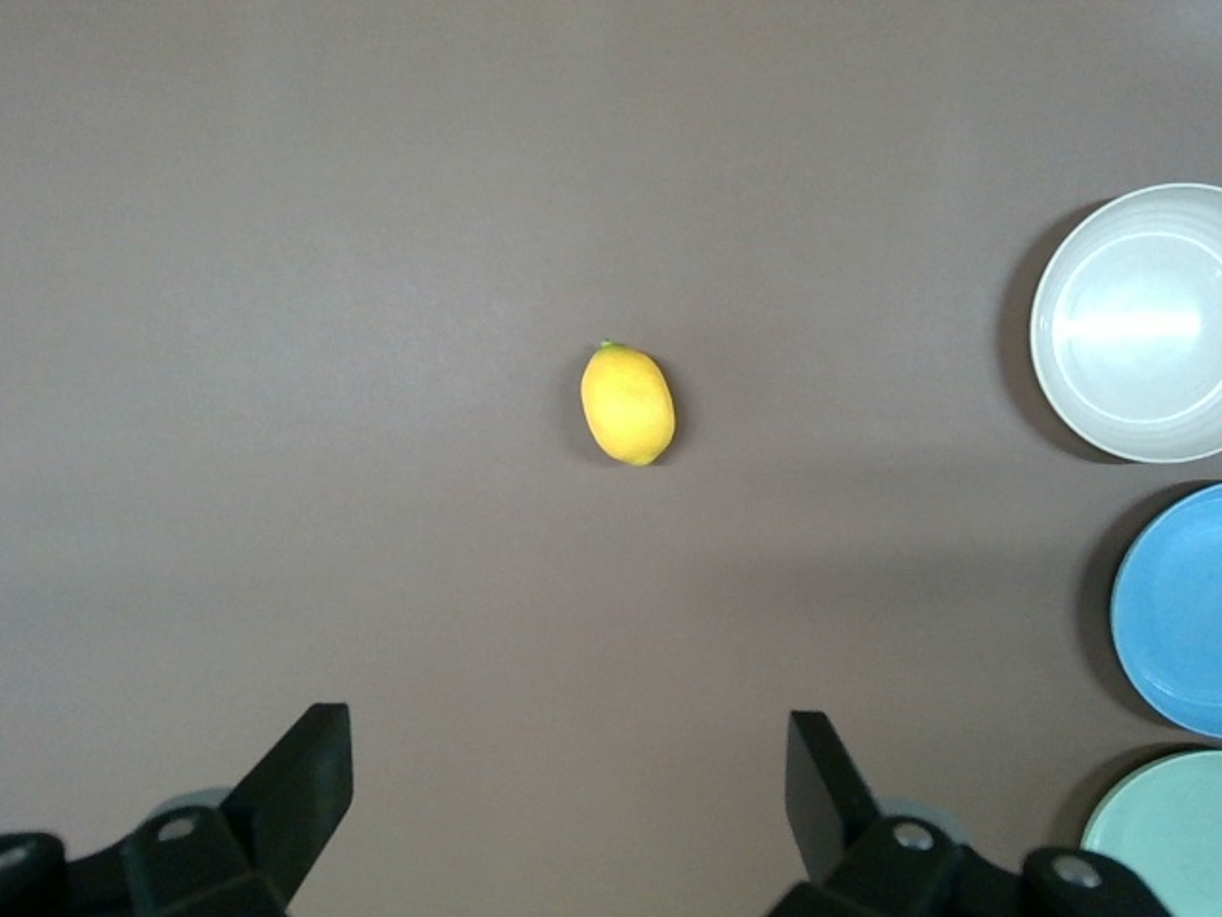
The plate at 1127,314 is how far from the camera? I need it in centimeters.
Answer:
I'd estimate 53.8 cm.
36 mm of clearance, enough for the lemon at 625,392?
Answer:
no
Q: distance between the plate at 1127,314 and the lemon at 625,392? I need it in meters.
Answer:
Close to 0.375 m.
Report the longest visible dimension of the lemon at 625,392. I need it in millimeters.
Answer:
That's around 89 mm.
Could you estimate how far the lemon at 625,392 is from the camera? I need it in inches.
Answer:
Maybe 20.0 in.
